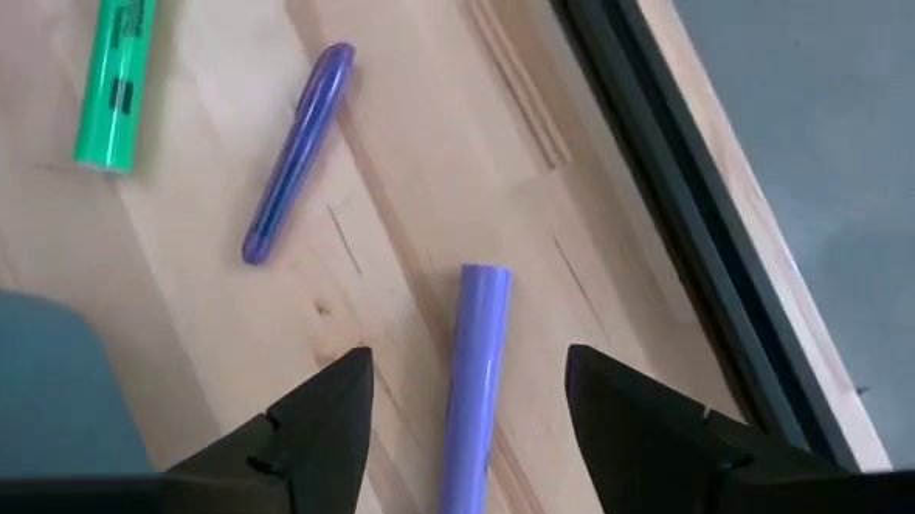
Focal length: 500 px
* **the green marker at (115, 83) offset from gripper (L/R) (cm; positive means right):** -12.2
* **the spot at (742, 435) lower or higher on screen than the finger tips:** lower
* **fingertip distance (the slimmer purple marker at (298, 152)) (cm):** 11.4
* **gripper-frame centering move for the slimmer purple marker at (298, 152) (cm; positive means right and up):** -5.9, 3.5
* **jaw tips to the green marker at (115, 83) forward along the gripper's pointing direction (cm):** 9.4
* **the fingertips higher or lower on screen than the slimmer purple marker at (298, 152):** lower
